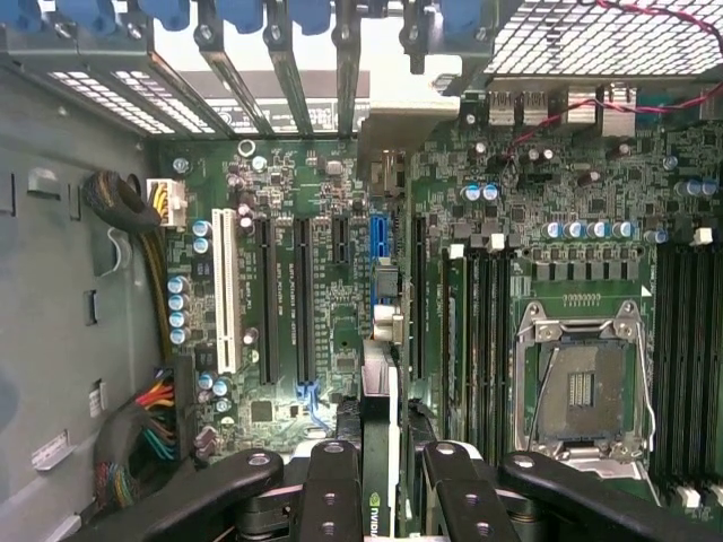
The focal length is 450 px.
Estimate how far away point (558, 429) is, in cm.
25.4
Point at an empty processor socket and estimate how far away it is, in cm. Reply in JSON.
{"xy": [582, 388], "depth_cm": 25.4}
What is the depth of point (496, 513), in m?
0.079
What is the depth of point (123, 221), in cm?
18.0
